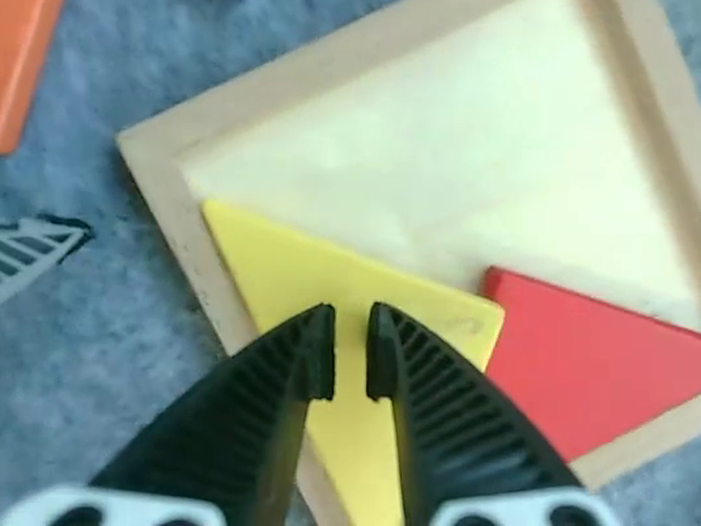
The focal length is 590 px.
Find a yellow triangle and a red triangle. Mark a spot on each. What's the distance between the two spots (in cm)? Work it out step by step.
Yellow triangle: at (322, 278), depth ≈ 12.5 cm
Red triangle: at (595, 356), depth ≈ 13.4 cm
Offset in the image plane ≈ 6.4 cm
Depth offset = 13.4 - 12.5 = 0.9 cm
Straight-line distance = √(offset in the image plane² + depth offset²) = √(6.4² + 0.9²) = 6.5 cm
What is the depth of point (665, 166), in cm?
13.4
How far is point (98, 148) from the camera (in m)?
0.128
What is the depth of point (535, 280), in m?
0.131
